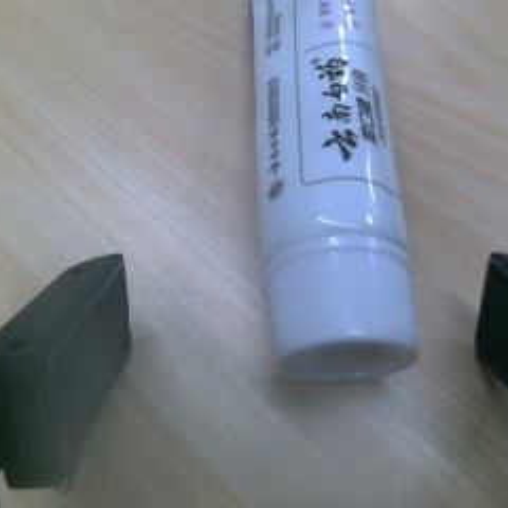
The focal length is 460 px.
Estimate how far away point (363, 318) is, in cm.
7.9
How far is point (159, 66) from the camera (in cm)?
14.9
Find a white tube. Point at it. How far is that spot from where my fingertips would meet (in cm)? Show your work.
Where the fingertips would meet: at (298, 280), depth ~ 11.2 cm
White tube: at (333, 225), depth ~ 8.6 cm
Ahead = object depth - fingertip depth = 8.6 - 11.2 = -2.6 cm
Right of the fingertips ~ 0.5 cm
Down from the fingertips ~ -1.2 cm
Total distance = sqrt(ahead**2 + right**2 + down**2) = sqrt((-2.6)**2 + 0.5**2 + (-1.2)**2) = 2.9 cm
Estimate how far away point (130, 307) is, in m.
0.109
